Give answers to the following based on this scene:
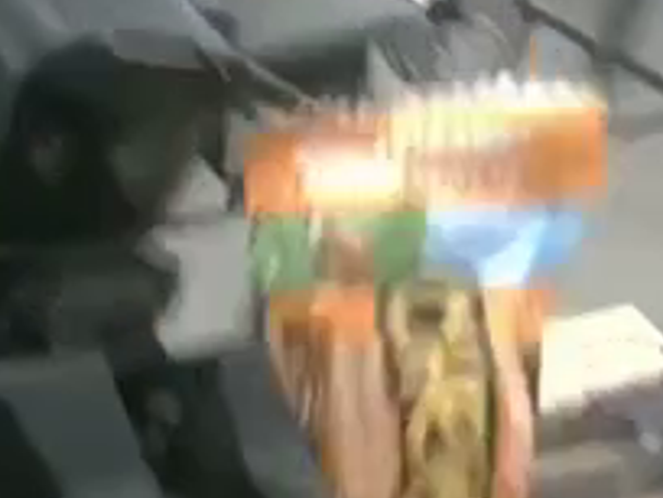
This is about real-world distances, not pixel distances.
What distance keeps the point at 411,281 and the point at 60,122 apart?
0.241 ft

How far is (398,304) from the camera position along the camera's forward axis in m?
0.119

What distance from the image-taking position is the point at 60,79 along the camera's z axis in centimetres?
16.3

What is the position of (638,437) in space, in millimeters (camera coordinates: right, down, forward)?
(166, 104, 589)

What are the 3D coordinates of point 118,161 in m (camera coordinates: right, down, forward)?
(-0.036, -0.014, 0.174)

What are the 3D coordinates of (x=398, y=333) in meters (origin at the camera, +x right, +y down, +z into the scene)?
(0.007, 0.010, 0.119)

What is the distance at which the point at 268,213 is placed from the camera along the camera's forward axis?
4.83 inches

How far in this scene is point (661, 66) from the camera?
347.3 centimetres

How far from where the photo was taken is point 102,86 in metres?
0.167

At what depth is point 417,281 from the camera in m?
0.120

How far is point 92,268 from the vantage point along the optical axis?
0.183 m

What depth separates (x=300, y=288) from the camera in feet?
0.392

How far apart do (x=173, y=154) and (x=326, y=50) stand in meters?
0.761

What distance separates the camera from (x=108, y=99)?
169mm
